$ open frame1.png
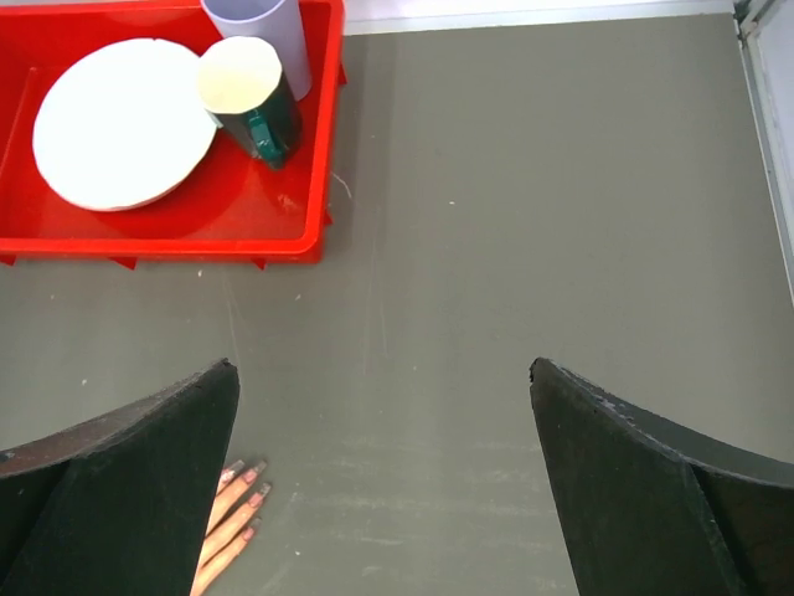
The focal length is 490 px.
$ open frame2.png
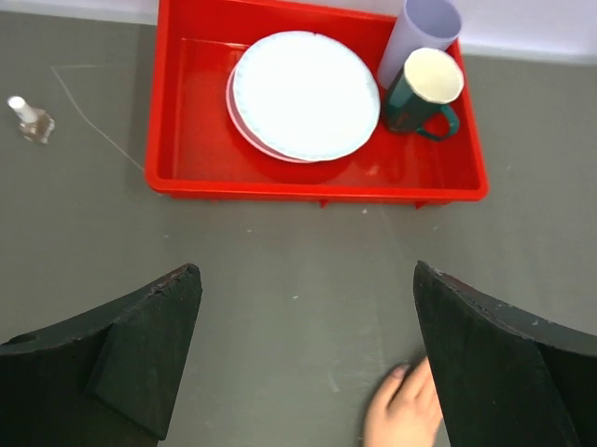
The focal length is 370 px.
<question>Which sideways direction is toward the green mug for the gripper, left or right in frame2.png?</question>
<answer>right</answer>
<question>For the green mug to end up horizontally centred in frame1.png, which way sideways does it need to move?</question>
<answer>right</answer>
